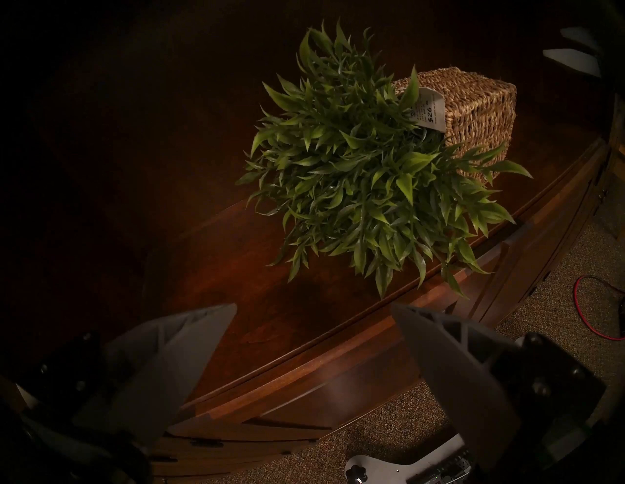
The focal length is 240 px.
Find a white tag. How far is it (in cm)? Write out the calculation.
Pixel: (428, 111)
Edge pixels: (426, 127), (436, 91)
Span in the image = sqrt((436 - 426)^2 + (127 - 91)^2) = 37 px
True span: about 3.1 cm
Depth = focal length * true span / span in the image = 240 * 3.1 / 37 = 20.1 cm
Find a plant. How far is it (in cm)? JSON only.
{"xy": [402, 185], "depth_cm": 17.0}
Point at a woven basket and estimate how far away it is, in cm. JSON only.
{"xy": [480, 103], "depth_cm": 19.3}
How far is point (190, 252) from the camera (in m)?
0.356
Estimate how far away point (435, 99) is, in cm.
18.4
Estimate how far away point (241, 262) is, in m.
0.311
